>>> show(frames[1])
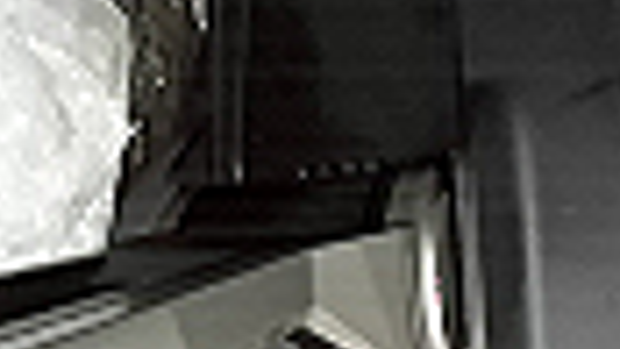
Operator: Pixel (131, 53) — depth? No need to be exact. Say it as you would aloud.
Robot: Twenty-eight centimetres.
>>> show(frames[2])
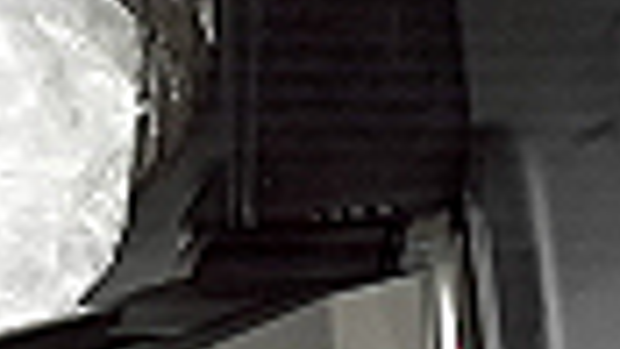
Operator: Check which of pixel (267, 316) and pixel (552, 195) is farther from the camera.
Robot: Pixel (552, 195).
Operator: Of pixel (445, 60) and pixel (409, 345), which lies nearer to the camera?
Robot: Pixel (409, 345).
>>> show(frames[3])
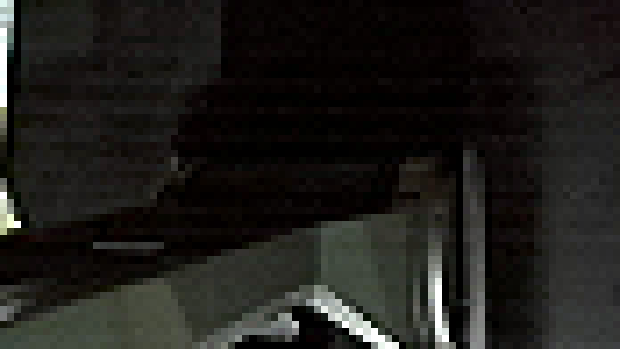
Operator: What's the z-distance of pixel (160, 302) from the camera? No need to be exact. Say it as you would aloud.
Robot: Sixteen centimetres.
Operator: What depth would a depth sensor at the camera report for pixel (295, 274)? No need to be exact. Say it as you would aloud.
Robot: Twenty-three centimetres.
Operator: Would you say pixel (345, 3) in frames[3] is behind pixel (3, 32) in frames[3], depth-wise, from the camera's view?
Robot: No.
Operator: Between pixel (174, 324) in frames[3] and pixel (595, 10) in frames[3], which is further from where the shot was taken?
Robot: Pixel (595, 10) in frames[3].
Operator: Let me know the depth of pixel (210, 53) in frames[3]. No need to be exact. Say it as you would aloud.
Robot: Fifty centimetres.
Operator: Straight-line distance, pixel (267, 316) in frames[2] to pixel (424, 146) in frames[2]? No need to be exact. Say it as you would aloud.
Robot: Twenty-five centimetres.
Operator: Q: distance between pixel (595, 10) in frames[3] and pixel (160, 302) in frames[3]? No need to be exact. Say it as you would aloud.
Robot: Thirty-two centimetres.
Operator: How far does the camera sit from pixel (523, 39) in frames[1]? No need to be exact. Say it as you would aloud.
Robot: Thirty-nine centimetres.
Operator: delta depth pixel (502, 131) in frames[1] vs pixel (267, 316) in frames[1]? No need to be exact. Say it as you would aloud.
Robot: Eighteen centimetres.
